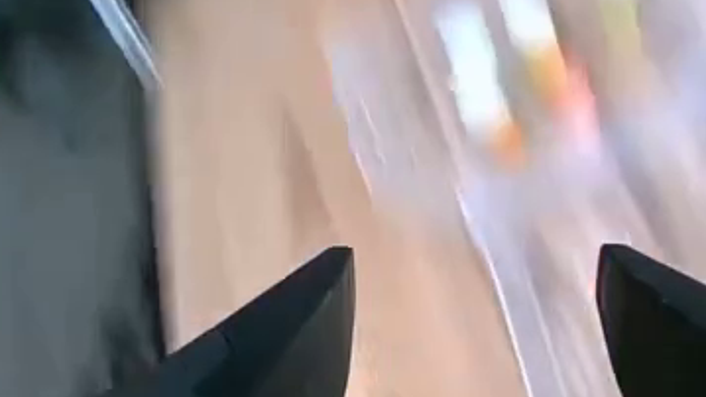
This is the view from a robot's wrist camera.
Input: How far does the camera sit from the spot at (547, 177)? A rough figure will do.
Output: 37cm
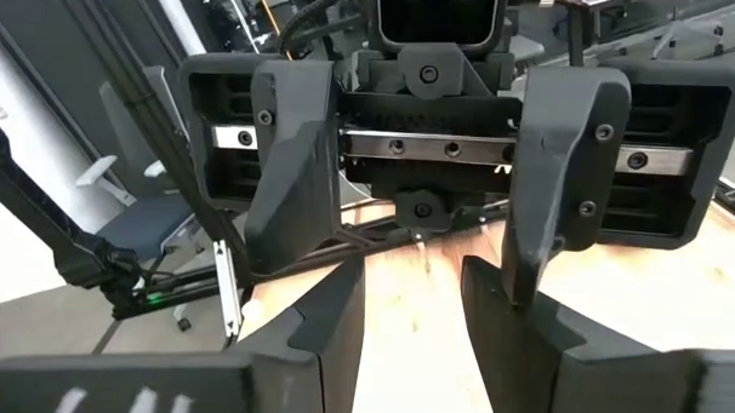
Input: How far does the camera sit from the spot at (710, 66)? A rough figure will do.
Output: 11cm
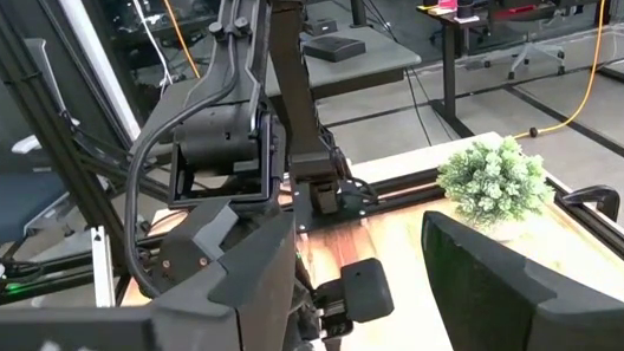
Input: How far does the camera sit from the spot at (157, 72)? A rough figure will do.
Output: 346cm
